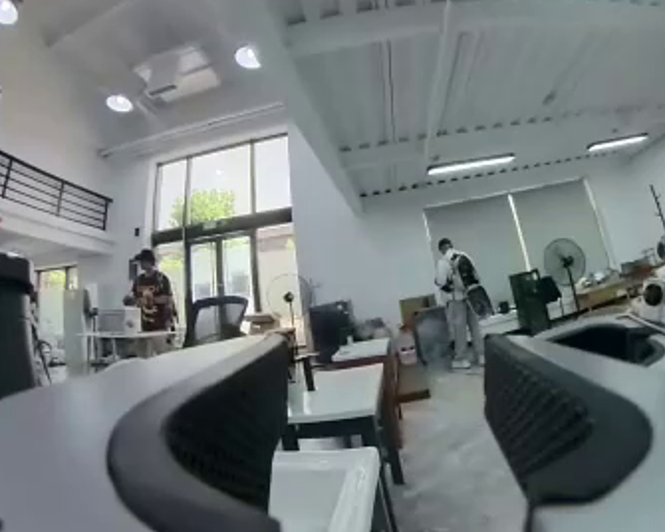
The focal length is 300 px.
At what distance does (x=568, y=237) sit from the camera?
4.592 m

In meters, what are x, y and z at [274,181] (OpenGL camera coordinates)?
(-1.116, 1.555, -5.523)

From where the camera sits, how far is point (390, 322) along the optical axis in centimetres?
502.1

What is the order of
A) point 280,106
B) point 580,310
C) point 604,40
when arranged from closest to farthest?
1. point 604,40
2. point 580,310
3. point 280,106

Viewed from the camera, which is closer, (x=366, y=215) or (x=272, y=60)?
(x=272, y=60)

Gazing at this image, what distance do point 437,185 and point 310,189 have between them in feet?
7.602

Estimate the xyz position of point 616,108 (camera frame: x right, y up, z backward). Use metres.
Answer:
(3.933, 2.017, -2.628)

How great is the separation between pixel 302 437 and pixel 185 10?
5845 millimetres

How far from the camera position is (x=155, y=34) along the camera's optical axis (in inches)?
159.07

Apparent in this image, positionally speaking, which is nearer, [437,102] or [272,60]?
[272,60]

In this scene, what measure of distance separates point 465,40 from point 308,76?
124.1 cm

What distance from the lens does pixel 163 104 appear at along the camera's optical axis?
5366 millimetres

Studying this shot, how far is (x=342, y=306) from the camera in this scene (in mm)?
4735

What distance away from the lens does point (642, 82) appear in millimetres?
1977

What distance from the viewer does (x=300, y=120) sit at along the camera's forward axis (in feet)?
7.397

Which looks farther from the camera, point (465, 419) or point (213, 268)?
point (213, 268)

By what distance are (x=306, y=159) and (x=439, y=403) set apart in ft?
14.631

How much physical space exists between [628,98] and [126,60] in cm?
851.1

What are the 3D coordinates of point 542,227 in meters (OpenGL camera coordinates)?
(3.875, 0.569, -4.700)

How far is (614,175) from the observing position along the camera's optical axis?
4262 mm

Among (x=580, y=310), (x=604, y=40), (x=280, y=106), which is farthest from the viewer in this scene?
(x=280, y=106)

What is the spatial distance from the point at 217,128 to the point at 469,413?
6.241 m

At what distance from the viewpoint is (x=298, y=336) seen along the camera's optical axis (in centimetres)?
517.9
